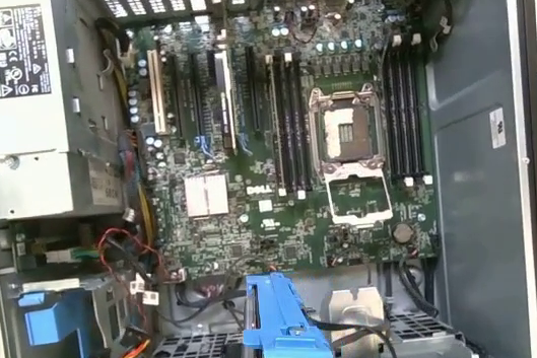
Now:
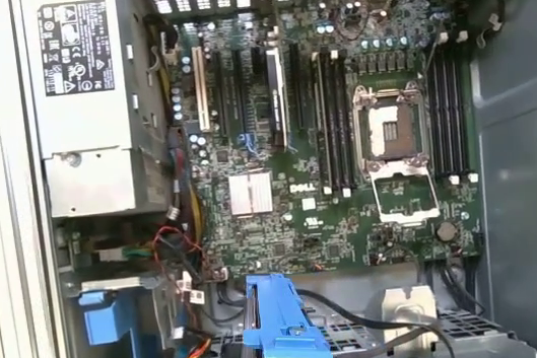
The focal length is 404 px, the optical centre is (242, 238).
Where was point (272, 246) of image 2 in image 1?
[229, 248]
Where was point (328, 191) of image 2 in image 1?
[282, 193]
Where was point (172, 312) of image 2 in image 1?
[121, 313]
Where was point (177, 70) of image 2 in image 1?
[134, 73]
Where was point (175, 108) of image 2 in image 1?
[131, 110]
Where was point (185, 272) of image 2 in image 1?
[137, 273]
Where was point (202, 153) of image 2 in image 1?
[159, 155]
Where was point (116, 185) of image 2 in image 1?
[53, 187]
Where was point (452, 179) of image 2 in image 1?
[406, 180]
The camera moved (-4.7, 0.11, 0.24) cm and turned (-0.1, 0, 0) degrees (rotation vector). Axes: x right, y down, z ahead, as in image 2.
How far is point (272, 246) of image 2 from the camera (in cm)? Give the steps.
Same point in image 1: (229, 248)
Lens distortion: small
With the camera's turn undone = (229, 248) rotated by (0.1, 0, 0) degrees = (229, 247)
Disparity in x = 229 - 272 = -43 px
Pixels from centre = 229 - 242 = -13 px
Depth = (focal length * move right - pixels from centre * move ahead) / disparity = (404 * (-4.7) - (-13) * 0.24) / (-43) = (-1898.8 - (-3.12)) / (-43) = -1895.68 / (-43) = 44.1 cm
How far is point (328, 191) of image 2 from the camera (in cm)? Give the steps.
Same point in image 1: (282, 193)
Lens distortion: small
With the camera's turn undone = (282, 193) rotated by (0.1, 0, 0) degrees = (282, 192)
Disparity in x = 282 - 328 = -46 px
Pixels from centre = 282 - 242 = 40 px
Depth = (focal length * move right - pixels from centre * move ahead) / disparity = (404 * (-4.7) - 40 * 0.24) / (-46) = (-1898.8 - 9.6) / (-46) = -1908.4 / (-46) = 41.5 cm
